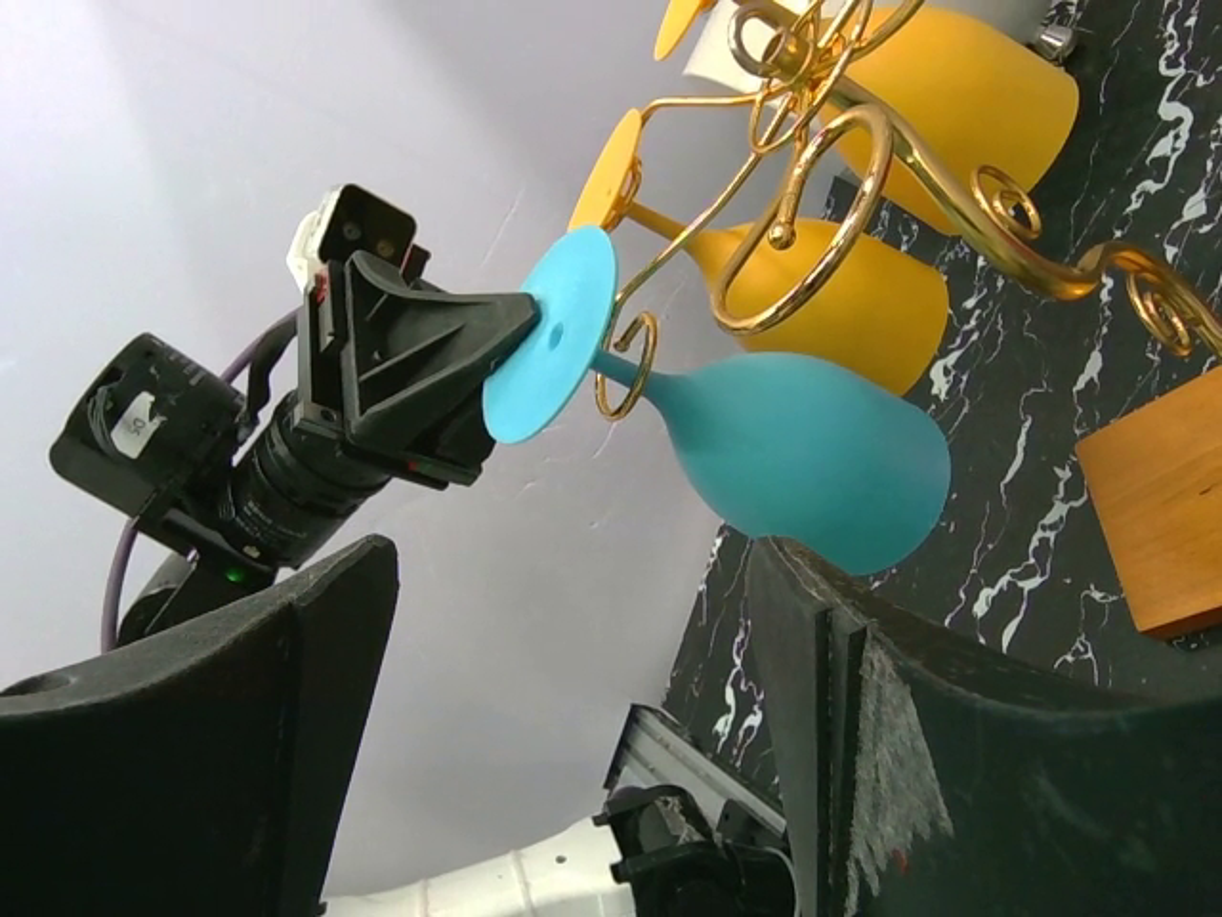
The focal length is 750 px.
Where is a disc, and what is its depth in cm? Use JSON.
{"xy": [575, 277], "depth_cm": 23.7}
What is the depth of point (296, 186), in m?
0.682
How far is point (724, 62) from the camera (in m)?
0.571
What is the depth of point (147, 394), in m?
0.320
